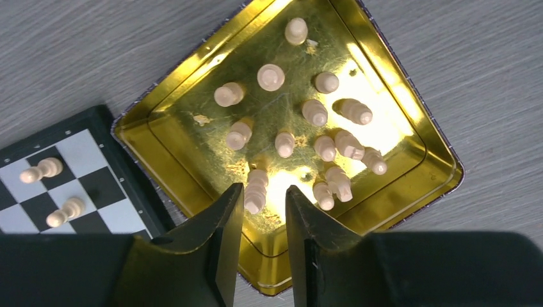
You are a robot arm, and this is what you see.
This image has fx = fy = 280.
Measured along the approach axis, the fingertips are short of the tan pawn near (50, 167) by 53 millimetres.
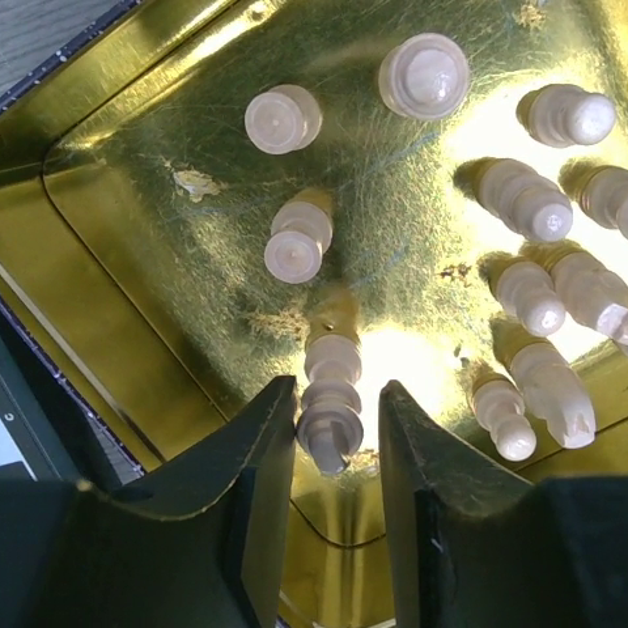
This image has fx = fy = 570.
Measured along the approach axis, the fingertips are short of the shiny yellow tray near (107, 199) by 51 millimetres.
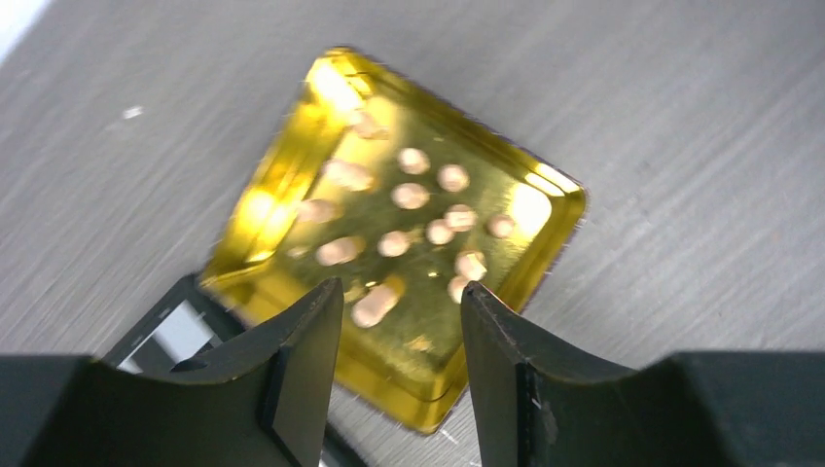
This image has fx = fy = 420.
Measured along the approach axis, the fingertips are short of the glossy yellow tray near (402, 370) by 35 millimetres.
